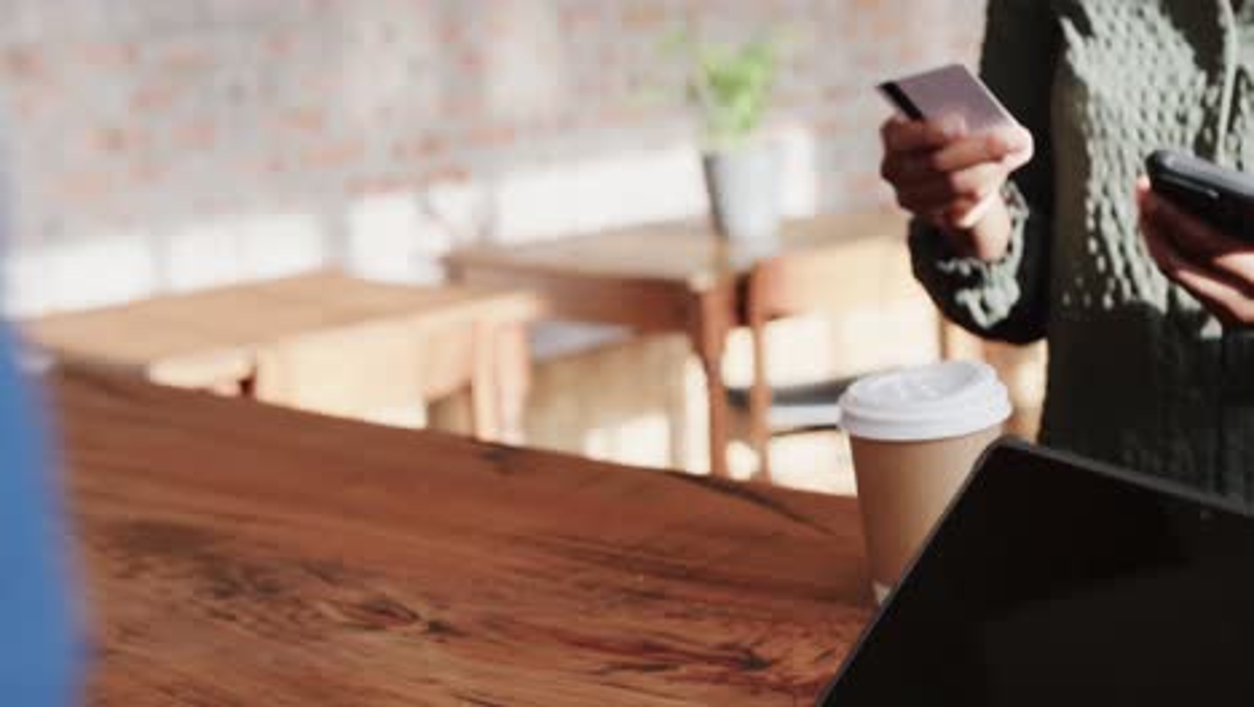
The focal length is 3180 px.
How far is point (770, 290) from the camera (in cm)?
406.1
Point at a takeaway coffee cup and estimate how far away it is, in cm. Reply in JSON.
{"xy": [917, 451], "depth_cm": 163.0}
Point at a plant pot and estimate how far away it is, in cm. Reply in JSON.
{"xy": [746, 191], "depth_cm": 433.5}
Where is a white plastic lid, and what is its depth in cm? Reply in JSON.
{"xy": [925, 403], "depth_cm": 163.0}
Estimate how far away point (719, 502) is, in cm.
186.6
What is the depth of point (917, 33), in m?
5.63
